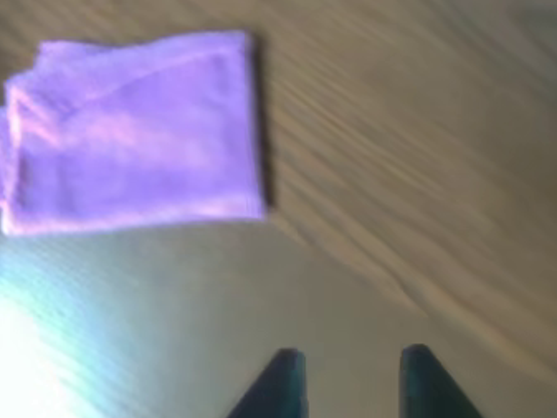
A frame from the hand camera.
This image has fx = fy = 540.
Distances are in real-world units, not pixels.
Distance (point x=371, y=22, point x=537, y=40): 13.8 cm.
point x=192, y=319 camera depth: 37.4 cm.
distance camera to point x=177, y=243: 37.5 cm.
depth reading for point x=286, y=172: 38.3 cm.
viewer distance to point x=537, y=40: 40.2 cm.
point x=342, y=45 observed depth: 39.0 cm.
